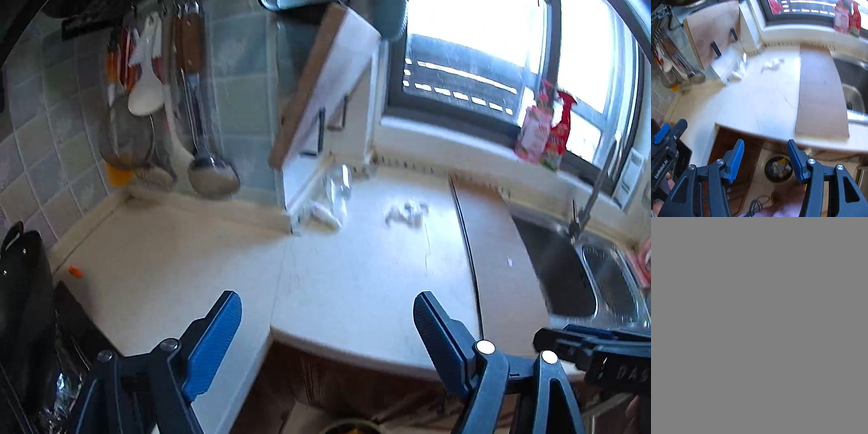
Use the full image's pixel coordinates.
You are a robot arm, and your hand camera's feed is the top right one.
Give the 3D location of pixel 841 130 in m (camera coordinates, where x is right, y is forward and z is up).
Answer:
(0.219, 0.205, -0.056)

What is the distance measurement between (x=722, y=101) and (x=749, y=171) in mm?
683

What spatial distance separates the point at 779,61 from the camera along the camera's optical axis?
0.444 m

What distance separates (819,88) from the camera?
294 mm

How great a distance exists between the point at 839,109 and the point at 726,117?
0.382 metres

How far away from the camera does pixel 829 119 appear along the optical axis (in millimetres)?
233

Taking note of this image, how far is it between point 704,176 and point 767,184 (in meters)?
0.999

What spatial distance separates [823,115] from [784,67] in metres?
0.266

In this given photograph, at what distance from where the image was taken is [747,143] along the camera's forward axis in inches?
27.62

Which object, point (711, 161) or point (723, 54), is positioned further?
point (723, 54)

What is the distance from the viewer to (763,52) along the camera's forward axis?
0.536 metres

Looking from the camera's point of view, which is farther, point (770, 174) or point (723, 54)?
point (770, 174)

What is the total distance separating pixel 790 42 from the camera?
0.497 meters

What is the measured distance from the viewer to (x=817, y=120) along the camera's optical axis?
9.64 inches

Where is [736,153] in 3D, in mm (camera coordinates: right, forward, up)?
(-23, 92, -44)

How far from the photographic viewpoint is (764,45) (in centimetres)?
56.6

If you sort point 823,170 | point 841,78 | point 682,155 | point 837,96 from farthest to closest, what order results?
point 841,78
point 682,155
point 837,96
point 823,170
